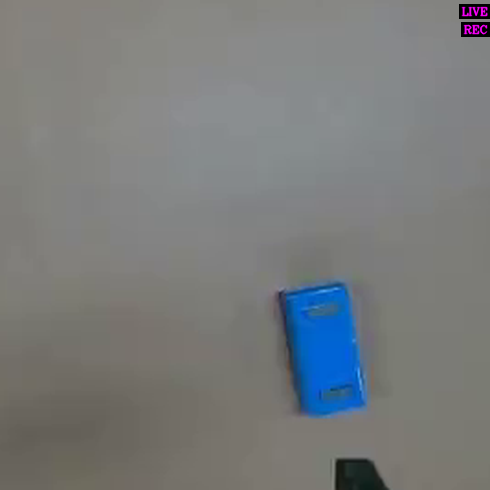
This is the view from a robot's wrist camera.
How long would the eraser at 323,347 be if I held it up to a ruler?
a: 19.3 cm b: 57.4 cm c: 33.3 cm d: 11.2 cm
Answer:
d
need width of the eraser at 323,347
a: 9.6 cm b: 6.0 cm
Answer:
b
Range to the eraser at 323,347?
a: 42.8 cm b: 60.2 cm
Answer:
b
